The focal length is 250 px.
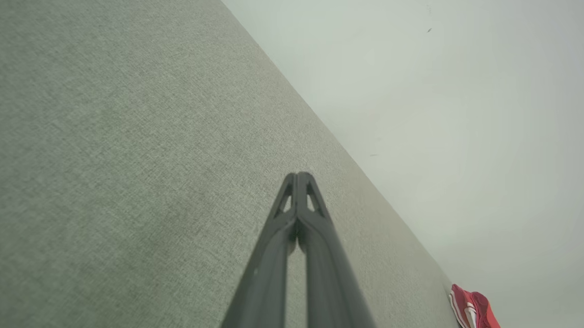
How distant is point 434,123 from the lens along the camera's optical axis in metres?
0.567

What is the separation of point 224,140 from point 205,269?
101mm

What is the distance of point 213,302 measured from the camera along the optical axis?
13.7 centimetres

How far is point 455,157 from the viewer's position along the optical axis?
0.600m

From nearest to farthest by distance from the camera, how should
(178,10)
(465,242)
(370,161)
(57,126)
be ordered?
(57,126)
(178,10)
(370,161)
(465,242)

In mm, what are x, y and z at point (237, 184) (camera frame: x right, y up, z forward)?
(-42, -16, 189)

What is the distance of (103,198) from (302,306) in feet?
0.492

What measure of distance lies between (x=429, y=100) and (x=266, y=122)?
449mm

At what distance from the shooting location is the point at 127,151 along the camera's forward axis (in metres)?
0.140

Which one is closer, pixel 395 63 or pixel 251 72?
pixel 251 72

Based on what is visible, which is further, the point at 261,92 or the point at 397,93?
the point at 397,93

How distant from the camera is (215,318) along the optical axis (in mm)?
134

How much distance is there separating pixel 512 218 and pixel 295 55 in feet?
2.469

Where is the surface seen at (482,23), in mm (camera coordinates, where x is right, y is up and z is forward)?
(368, 273, 457)

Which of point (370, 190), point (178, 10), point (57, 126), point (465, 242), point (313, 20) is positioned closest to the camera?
point (57, 126)

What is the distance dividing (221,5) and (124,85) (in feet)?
0.907

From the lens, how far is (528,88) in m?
0.498

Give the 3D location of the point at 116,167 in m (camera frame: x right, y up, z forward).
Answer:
(-0.096, -0.002, 0.132)

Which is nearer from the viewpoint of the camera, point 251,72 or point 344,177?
point 251,72

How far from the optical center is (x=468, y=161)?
60.1 cm

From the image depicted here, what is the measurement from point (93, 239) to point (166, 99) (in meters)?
0.107

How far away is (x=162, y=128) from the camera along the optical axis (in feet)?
0.541

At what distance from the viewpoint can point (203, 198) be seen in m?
0.162
